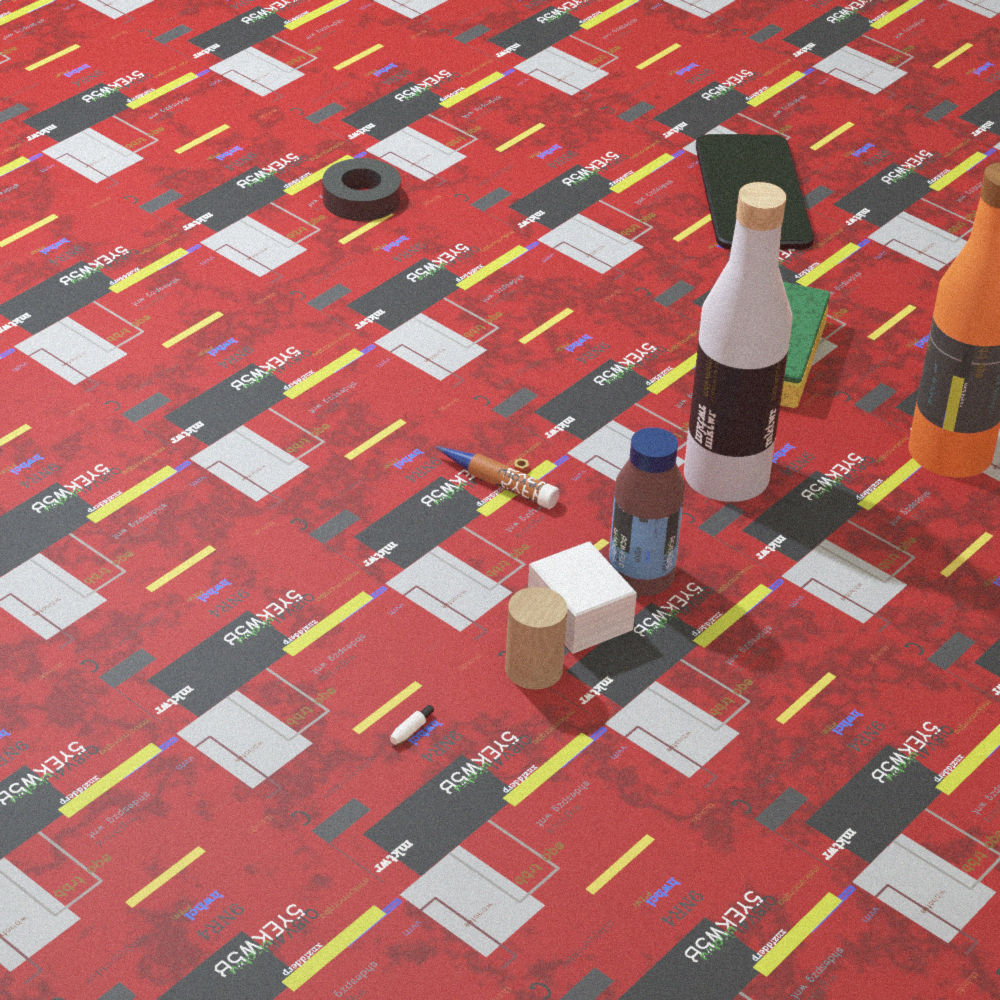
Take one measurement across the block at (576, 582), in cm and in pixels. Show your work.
Actual size ~ 6.5 cm
Edges: (558, 553), (612, 637)
Size in pixels = sqrt((612 - 558)**2 + (637 - 553)**2) = 100 px
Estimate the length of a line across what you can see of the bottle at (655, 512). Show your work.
Actual size ~ 4.4 cm
Edges: (613, 508), (681, 515)
Size in pixels = sqrt((681 - 613)**2 + (515 - 508)**2) = 68 px
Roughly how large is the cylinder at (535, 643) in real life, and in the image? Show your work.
Actual size ~ 6.4 cm
Edges: (533, 688), (538, 587)
Size in pixels = sqrt((538 - 533)**2 + (688 - 587)**2) = 101 px
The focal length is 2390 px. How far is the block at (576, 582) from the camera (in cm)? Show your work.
Depth = focal length * actual size / size in pixels = 2390 * 6.5 / 100 = 155.3 cm
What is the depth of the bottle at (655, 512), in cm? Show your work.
Depth = focal length * actual size / size in pixels = 2390 * 4.4 / 68 = 154.6 cm
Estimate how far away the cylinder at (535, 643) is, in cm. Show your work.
Depth = focal length * actual size / size in pixels = 2390 * 6.4 / 101 = 151.4 cm
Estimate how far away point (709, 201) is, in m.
1.916
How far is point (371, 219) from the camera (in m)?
1.889
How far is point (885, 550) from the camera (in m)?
1.613
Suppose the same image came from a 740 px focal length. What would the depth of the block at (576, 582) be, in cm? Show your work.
Depth = focal length * actual size / size in pixels = 740 * 6.5 / 100 = 48.1 cm
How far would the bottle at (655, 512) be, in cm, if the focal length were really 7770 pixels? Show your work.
Depth = focal length * actual size / size in pixels = 7770 * 4.4 / 68 = 502.8 cm
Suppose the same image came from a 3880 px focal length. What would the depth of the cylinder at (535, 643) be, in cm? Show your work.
Depth = focal length * actual size / size in pixels = 3880 * 6.4 / 101 = 245.9 cm
